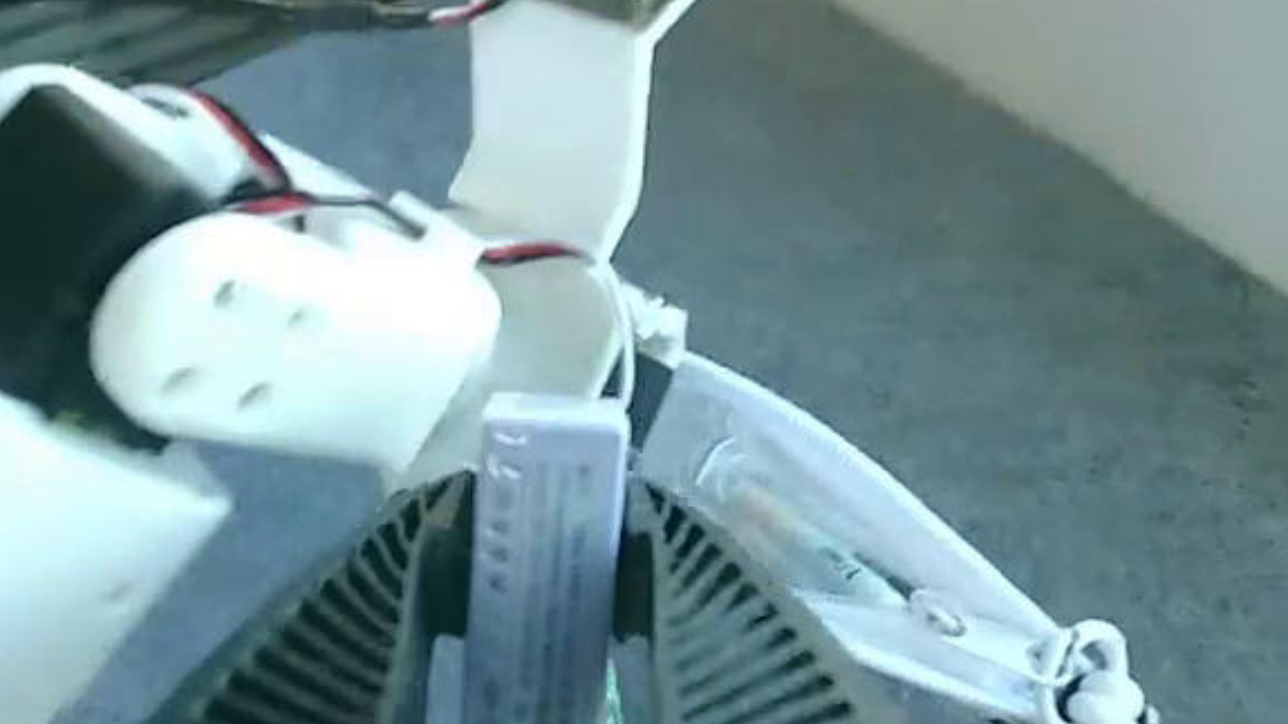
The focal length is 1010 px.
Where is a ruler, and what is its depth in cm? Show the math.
Position in the image: (527, 716)
Endpoints: (466, 619), (609, 628)
Span in pixels = sqrt((609 - 466)**2 + (628 - 619)**2) = 143 px
Real span ~ 1.6 cm
Depth = focal length * real span / span in pixels = 1010 * 1.6 / 143 = 11.3 cm
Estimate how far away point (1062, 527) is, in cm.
40.3
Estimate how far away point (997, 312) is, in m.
0.477
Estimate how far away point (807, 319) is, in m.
0.479
